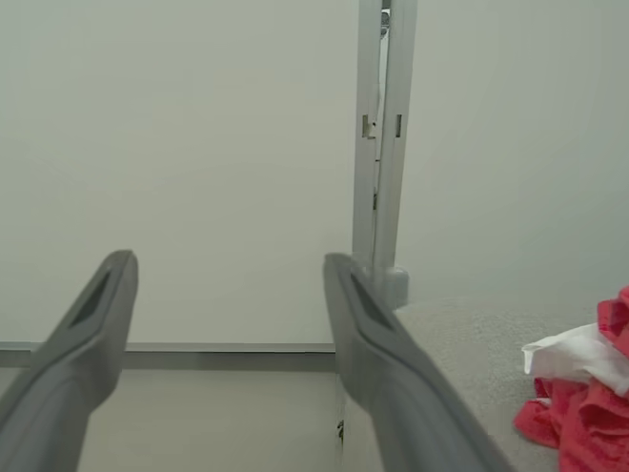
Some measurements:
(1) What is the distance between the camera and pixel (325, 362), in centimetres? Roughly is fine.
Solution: approx. 97 cm
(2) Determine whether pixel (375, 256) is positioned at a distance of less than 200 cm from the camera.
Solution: yes
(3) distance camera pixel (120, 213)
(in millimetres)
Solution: approx. 782 mm
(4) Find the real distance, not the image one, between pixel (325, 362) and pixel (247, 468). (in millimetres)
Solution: approx. 289 mm
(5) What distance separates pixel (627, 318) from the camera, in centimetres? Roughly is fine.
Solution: approx. 31 cm
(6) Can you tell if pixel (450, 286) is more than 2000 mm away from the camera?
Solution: no
